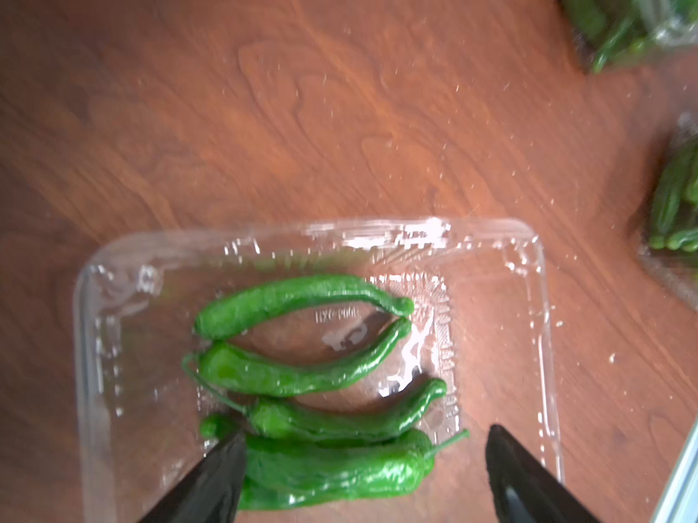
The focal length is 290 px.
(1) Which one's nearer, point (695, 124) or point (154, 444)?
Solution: point (154, 444)
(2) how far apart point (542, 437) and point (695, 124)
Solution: about 283 mm
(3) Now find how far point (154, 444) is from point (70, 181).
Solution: about 116 mm
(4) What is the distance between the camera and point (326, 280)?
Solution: about 146 mm
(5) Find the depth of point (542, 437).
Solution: about 183 mm
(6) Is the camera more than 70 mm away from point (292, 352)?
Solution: yes
